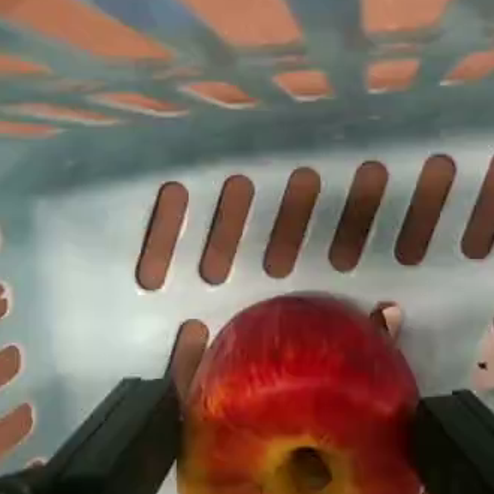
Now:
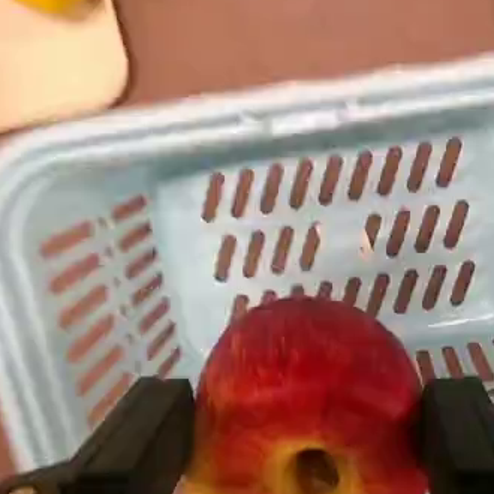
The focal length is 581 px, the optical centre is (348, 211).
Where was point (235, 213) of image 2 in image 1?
[208, 272]
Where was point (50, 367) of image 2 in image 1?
out of view
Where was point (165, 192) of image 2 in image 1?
[52, 217]
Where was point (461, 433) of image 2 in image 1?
on the gripper
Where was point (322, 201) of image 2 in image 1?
[403, 255]
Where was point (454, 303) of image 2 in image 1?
out of view
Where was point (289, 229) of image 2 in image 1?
hidden
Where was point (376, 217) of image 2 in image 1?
out of view
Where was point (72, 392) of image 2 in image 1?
out of view
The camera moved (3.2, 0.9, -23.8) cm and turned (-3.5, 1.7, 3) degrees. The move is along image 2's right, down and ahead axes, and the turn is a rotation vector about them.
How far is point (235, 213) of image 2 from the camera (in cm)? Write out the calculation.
Same point in image 1: (208, 272)
Lens distortion: small
With the camera's turn undone = (208, 272) rotated by (3.5, -1.7, -3) degrees = (193, 244)
Parallax in x = 193 − 235 = -42 px
Pixels from centre = 193 − 348 = -155 px
Depth = (focal length × move right − pixels from centre × move ahead) ÷ parallax = (581 × 3.2 − (-155) × (-23.8)) ÷ (-42) = (1859.2 − 3689) ÷ (-42) = -1829.8 ÷ (-42) = 43.6 cm
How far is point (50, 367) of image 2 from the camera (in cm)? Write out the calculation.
Same point in image 1: out of view, so can't triangulate
Estimated depth ≈ 27.9 cm
